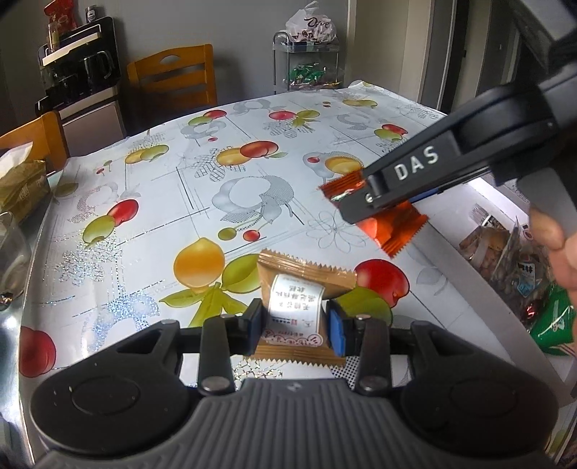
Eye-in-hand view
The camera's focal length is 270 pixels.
- Tell me the distance from the viewpoint to the tan packet near (303, 299). Give it in m. Return JSON.
- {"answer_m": 0.138}
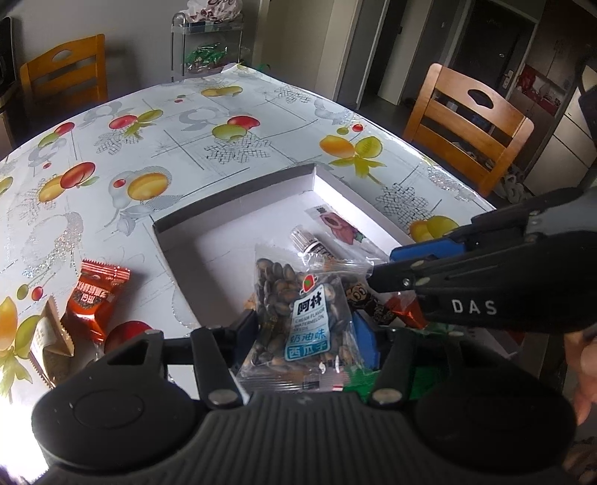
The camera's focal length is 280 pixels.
- Tell me the distance from the viewpoint to the dark door near (485, 49). Give it in m. Return JSON.
- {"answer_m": 2.364}
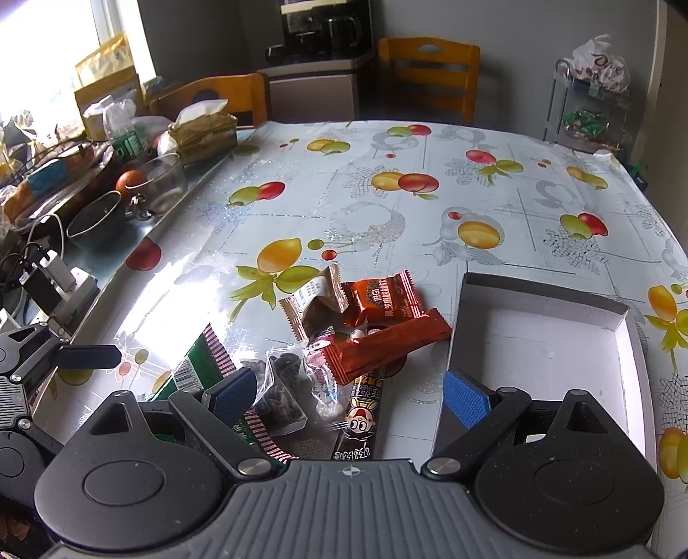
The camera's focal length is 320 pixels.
- Tell me the distance from the viewpoint to the white box near (537, 357). Give it in m. Return JSON.
- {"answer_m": 0.258}
